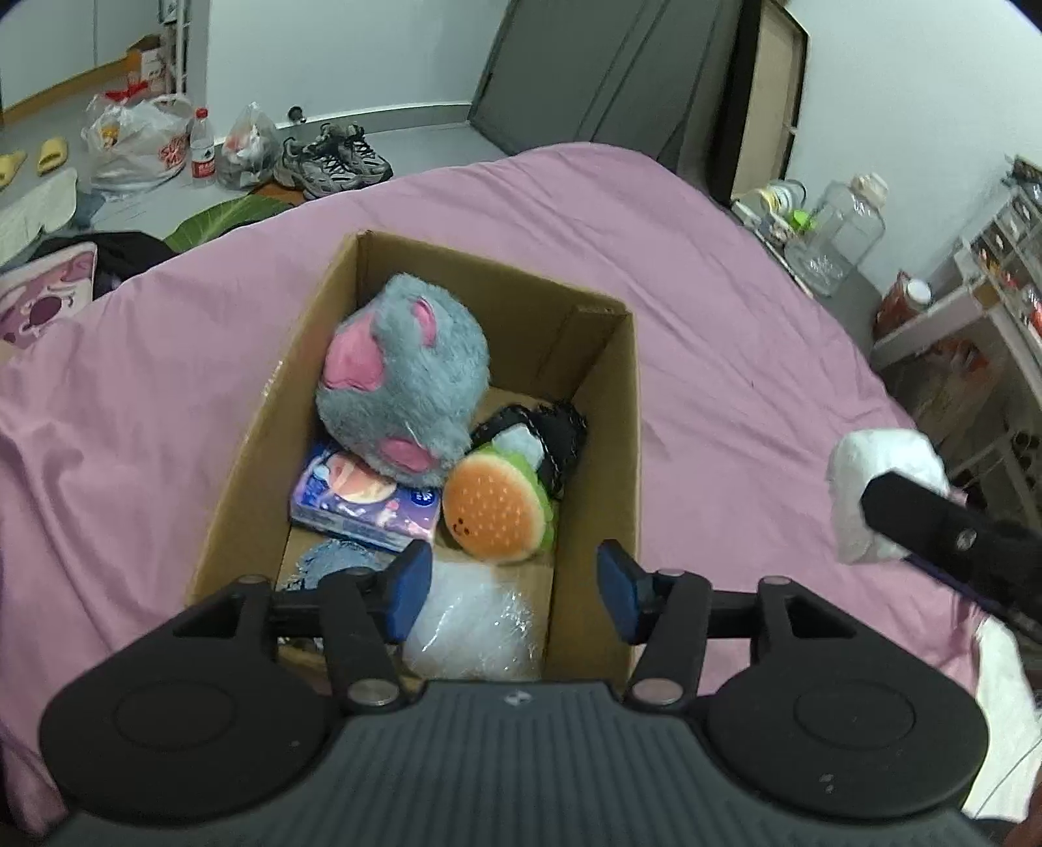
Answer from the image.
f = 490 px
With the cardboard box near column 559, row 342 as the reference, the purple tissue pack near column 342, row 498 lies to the left in the picture.
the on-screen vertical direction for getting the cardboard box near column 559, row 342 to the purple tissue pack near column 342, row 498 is down
